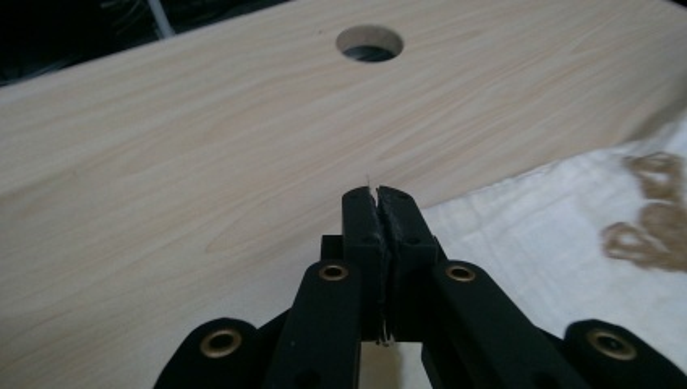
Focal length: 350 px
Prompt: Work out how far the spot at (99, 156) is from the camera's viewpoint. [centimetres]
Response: 19.4cm.

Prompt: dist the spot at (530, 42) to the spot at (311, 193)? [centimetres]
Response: 20.5cm.

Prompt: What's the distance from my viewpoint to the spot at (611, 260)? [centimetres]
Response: 16.0cm.

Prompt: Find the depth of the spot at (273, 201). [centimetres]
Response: 17.7cm.

